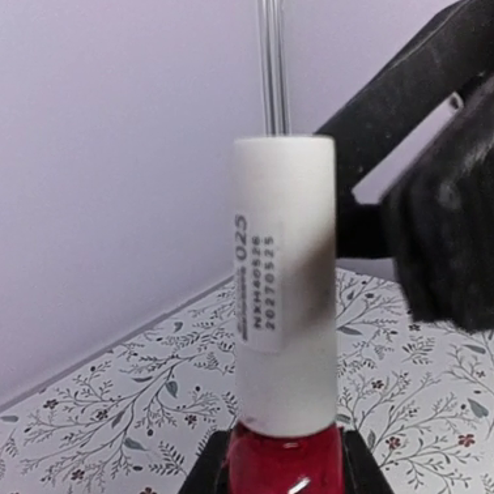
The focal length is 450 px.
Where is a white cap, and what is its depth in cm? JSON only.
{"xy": [285, 239], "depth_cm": 5.8}
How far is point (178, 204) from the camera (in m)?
0.670
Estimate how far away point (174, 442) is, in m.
0.416
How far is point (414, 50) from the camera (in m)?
0.085
